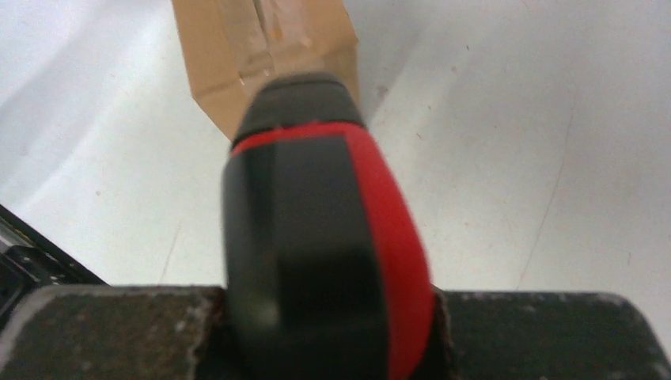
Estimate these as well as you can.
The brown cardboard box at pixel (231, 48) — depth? 19.4 cm
